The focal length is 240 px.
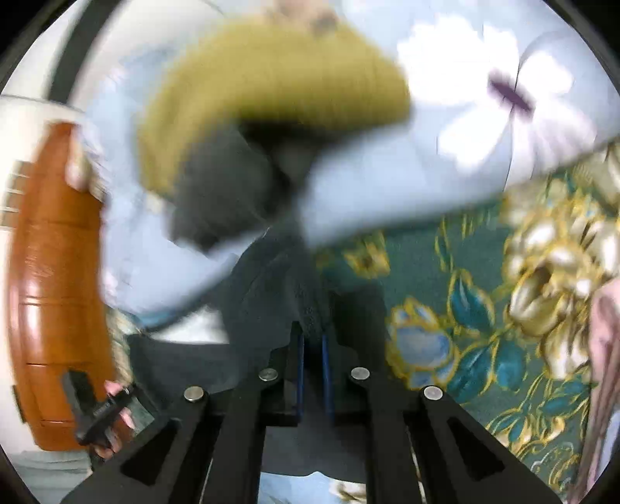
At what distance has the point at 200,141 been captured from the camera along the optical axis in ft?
0.498

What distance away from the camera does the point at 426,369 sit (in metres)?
0.186

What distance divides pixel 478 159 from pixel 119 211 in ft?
2.424

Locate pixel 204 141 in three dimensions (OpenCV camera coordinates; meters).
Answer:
(-0.078, -0.093, 0.147)

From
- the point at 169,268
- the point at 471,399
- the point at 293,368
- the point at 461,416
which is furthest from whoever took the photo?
the point at 169,268

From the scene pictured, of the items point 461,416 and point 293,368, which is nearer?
point 461,416

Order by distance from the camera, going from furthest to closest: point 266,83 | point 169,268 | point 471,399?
point 169,268 → point 471,399 → point 266,83

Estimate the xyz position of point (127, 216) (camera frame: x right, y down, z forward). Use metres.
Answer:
(-0.476, -0.129, 0.481)

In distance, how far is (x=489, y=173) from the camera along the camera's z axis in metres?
0.124

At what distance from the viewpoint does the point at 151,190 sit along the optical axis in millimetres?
310

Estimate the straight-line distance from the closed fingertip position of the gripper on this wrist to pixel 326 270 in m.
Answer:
0.089

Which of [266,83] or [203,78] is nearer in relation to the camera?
[266,83]

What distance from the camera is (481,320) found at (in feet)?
0.534

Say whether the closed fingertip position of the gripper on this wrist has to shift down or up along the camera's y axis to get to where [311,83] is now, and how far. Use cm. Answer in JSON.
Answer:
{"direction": "up", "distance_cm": 14.5}

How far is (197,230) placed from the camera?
0.648 ft

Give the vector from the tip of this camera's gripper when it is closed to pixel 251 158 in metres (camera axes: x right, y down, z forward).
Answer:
(-0.037, -0.103, 0.005)

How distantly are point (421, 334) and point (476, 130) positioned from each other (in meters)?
0.180

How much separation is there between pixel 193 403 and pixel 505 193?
21.1 centimetres

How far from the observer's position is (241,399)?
62mm

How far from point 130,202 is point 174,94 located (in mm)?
457

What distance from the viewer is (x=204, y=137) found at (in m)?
0.147

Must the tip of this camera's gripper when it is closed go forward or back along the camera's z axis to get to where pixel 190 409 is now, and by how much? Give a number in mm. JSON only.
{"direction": "back", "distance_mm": 72}

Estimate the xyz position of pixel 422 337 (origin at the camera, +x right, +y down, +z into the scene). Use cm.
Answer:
(10.2, 6.5, 19.0)

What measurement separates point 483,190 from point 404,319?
0.127 meters

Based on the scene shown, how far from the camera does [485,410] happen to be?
0.477 ft

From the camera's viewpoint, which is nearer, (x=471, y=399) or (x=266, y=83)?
(x=266, y=83)

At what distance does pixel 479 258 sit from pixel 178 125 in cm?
30.0
